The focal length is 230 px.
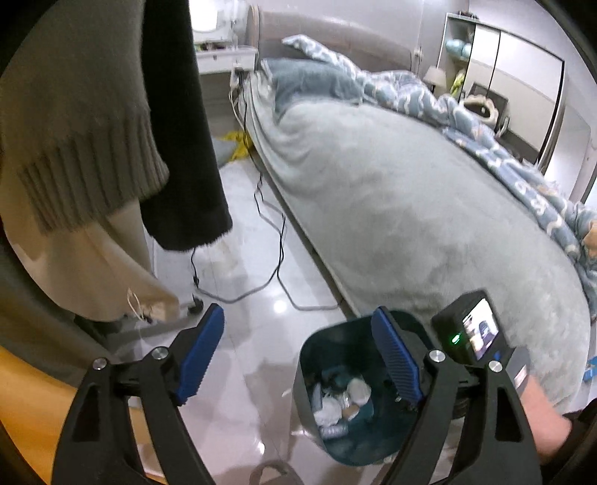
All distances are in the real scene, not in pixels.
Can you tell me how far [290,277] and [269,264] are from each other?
0.084 metres

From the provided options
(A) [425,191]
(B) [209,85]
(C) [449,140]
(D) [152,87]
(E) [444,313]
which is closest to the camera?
(E) [444,313]

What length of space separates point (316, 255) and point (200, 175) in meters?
0.534

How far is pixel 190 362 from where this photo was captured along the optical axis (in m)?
0.070

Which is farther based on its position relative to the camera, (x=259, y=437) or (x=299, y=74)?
(x=299, y=74)

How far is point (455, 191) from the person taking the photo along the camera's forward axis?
1.163 ft

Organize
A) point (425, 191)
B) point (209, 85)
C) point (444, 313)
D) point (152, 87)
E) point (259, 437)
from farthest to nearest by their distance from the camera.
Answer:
1. point (209, 85)
2. point (259, 437)
3. point (425, 191)
4. point (152, 87)
5. point (444, 313)

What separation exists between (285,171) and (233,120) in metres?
1.002

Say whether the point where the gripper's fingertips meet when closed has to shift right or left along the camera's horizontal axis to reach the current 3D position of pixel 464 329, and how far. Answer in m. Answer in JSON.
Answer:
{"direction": "right", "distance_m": 0.136}

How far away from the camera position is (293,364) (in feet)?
1.740

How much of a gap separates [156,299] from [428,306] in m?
0.421

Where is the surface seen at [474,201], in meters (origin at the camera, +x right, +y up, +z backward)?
(0.345, 0.089, -0.340)

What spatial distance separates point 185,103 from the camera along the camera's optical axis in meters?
0.235

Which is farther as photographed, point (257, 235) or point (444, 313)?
point (257, 235)

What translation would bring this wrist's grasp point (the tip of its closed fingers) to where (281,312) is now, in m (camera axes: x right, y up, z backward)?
(-0.043, -0.152, -0.500)

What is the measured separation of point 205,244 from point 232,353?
306 mm

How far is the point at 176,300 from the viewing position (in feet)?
1.026

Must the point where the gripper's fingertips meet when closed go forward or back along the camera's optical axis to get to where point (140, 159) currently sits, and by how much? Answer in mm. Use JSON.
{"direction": "back", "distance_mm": 46}

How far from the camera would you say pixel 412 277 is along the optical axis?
1.147 ft

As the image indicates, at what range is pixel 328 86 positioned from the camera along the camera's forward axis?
78.9 cm

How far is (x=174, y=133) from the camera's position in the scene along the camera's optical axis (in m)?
0.254

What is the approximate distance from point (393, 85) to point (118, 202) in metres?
1.805

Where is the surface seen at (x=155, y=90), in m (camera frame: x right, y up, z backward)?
(-0.179, 0.199, -0.198)

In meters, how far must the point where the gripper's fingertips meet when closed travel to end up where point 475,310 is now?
0.164

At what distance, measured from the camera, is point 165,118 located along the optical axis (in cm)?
23.2

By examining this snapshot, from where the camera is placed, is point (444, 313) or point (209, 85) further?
point (209, 85)

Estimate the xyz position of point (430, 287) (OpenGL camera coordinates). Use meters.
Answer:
(0.212, -0.063, -0.315)
